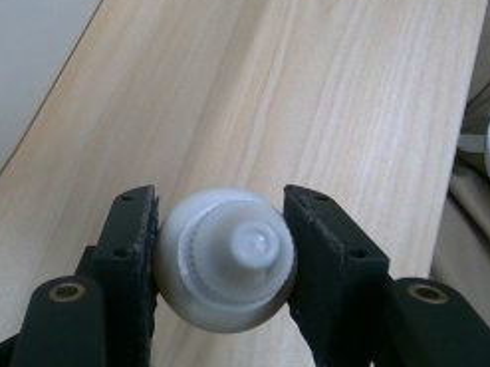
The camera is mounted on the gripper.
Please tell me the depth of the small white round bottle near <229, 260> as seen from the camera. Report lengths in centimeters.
7.8 cm
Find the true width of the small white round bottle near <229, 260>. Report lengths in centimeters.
2.8 cm
